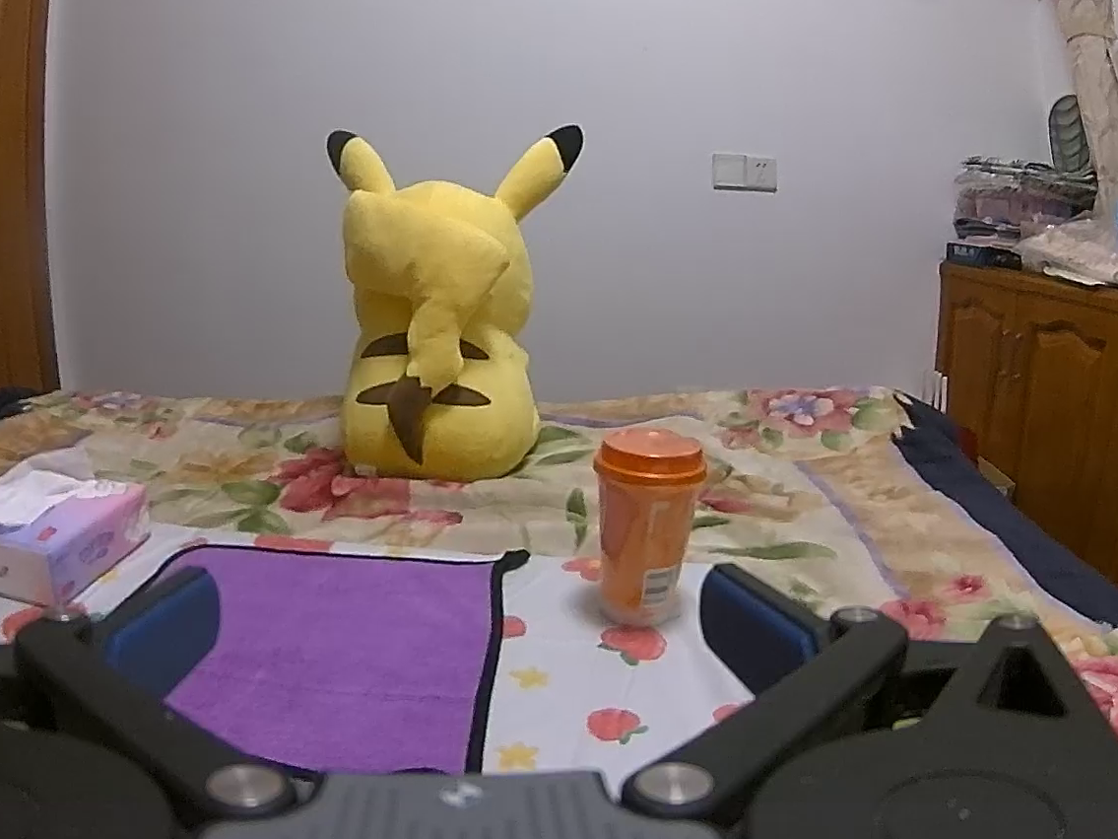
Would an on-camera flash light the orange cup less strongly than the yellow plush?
No.

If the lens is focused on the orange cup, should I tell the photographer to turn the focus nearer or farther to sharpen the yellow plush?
Farther.

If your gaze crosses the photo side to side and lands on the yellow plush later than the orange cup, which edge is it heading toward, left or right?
Left.

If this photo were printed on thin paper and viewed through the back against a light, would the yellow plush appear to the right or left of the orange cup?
Right.

